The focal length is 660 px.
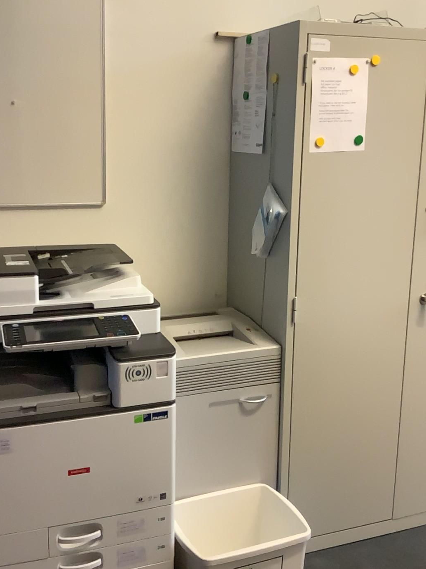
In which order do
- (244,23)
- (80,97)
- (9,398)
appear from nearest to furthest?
(9,398) → (80,97) → (244,23)

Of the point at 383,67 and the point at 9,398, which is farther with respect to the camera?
the point at 383,67

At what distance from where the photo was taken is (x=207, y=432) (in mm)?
2279

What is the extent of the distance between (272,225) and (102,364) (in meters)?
0.76

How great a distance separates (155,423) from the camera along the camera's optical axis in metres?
1.94

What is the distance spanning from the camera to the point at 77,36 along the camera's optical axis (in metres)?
2.26

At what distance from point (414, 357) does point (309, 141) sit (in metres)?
0.95

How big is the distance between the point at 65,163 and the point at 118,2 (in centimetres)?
60

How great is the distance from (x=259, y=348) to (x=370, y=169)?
2.38ft

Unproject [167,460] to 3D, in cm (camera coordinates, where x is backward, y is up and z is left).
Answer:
(-199, -52, 14)

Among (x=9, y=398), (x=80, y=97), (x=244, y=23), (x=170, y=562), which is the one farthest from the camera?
(x=244, y=23)

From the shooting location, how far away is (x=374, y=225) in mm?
2327

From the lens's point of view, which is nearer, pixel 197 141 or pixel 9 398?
pixel 9 398

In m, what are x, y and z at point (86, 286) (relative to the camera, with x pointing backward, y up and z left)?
(-2.01, -0.01, 0.39)

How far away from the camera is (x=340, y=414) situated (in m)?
2.46

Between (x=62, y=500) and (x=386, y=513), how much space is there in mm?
1380

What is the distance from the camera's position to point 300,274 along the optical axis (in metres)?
2.26

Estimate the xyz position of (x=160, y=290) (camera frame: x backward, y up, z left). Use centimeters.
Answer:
(-264, -2, 21)

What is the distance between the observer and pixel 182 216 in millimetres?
2596

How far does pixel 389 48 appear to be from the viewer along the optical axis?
7.16 ft

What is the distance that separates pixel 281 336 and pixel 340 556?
0.88 metres

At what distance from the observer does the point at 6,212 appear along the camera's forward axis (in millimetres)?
2310

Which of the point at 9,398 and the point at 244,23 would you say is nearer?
the point at 9,398
